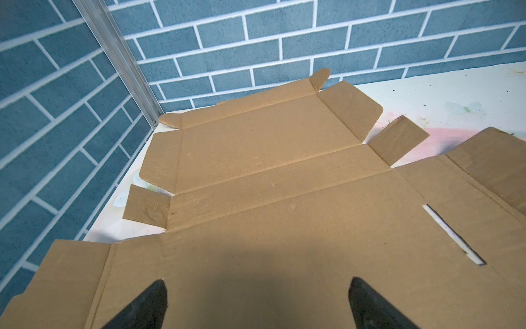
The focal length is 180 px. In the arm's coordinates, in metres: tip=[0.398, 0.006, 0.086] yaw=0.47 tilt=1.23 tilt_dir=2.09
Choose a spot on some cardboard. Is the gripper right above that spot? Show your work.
Cardboard: pixel (291, 211)
Spot straight below the gripper: (266, 317)
Offset right in the picture ≈ 0.032 m
Offset up in the picture ≈ 0.091 m
Picture right, in the arm's axes = (cos(yaw), sin(yaw)) = (cos(0.47), sin(0.47)) = (0.892, 0.453)
Picture up, in the arm's axes = (-sin(yaw), cos(yaw)) = (-0.453, 0.892)
Move = offset right × picture right + offset up × picture up = 0.032 × (0.892, 0.453) + 0.091 × (-0.453, 0.892) = (-0.013, 0.096) m
New position = tip + move = (0.398, 0.006) + (-0.013, 0.096) = (0.385, 0.102) m
Length of the move = √((-0.013)² + 0.096²) = 0.097 m
Lined up (within 0.02 m)? 0.097 ≥ 0.02, so no
